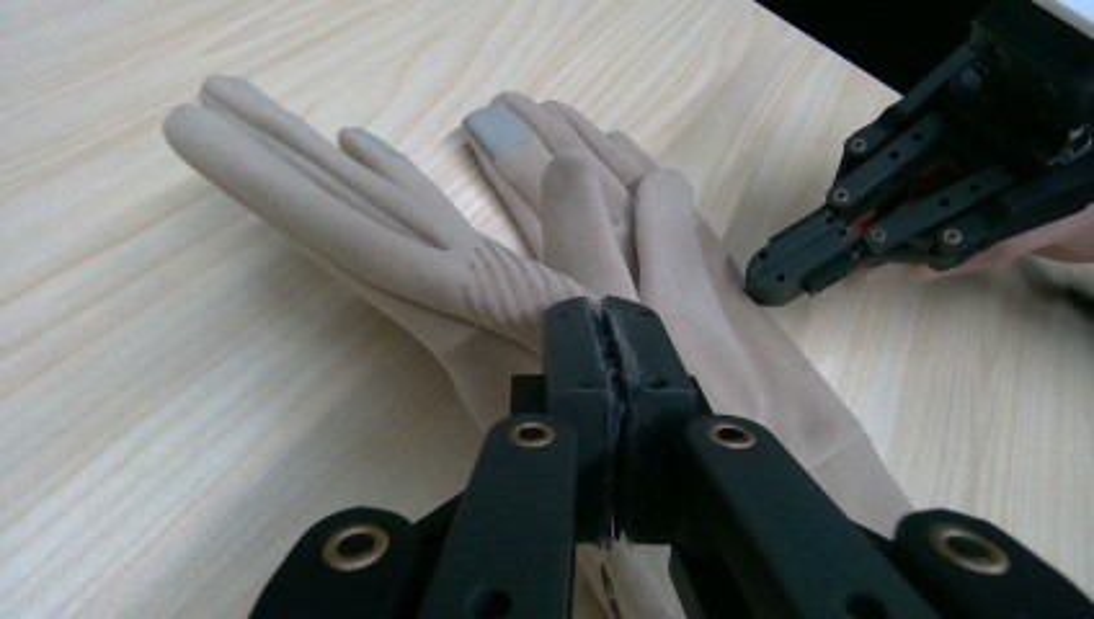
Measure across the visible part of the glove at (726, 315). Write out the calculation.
Real span ≈ 20.4 cm
Endpoints: (485, 109), (869, 438)
Span in the image = √((869 − 485)² + (438 − 109)²) = 506 px
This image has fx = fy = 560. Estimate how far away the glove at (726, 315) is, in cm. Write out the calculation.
Depth = focal length × real span / span in the image = 560 × 20.4 / 506 = 22.6 cm
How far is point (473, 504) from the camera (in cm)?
6.0
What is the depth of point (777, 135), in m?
0.318
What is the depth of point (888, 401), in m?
0.236
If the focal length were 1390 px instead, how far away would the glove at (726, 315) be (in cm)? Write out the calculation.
Depth = focal length × real span / span in the image = 1390 × 20.4 / 506 = 56.0 cm
